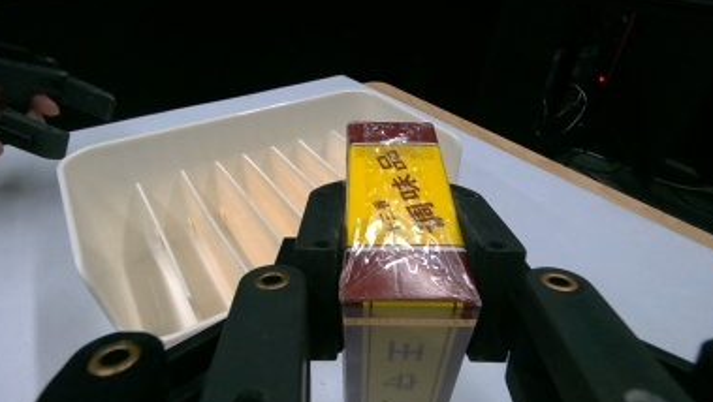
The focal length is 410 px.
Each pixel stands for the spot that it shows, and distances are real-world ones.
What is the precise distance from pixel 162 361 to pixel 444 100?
63.23 inches

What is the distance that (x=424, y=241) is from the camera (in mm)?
80

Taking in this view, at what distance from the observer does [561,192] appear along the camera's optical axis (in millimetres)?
396

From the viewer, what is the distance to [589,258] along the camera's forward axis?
321 mm

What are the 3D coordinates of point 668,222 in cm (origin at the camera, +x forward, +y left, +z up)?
(38.8, -29.9, -2.1)

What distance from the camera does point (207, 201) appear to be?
0.32 m

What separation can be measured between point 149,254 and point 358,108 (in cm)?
20.5

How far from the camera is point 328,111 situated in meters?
0.35

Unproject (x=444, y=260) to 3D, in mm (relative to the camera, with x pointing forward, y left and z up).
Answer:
(77, -17, -11)

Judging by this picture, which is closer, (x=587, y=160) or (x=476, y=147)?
(x=476, y=147)

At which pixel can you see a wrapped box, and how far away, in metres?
(403, 224), 0.084 metres

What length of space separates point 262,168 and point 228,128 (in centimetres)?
4.3

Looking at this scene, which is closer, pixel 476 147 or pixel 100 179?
pixel 100 179

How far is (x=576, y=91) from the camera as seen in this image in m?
1.76

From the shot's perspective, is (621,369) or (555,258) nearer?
(621,369)

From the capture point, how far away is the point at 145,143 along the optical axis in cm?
27.6

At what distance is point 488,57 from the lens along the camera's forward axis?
133.7 centimetres

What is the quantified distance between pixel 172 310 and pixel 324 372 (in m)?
0.11
